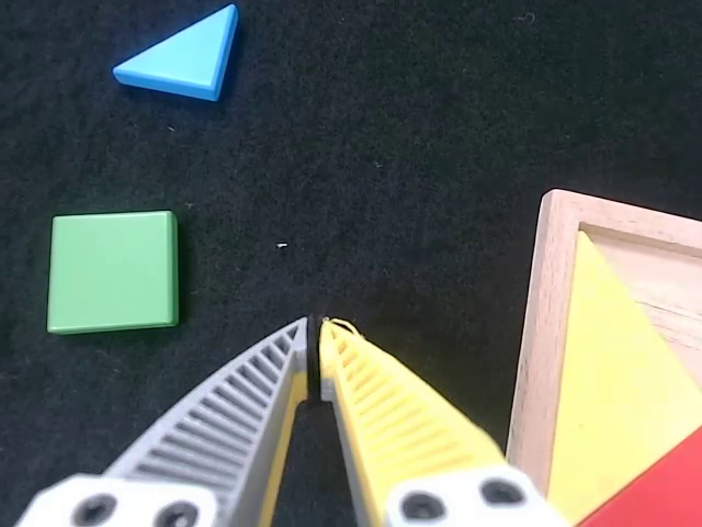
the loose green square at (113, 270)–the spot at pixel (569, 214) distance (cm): 14.9
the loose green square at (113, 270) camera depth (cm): 15.0
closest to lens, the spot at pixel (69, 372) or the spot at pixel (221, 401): spot at pixel (221, 401)
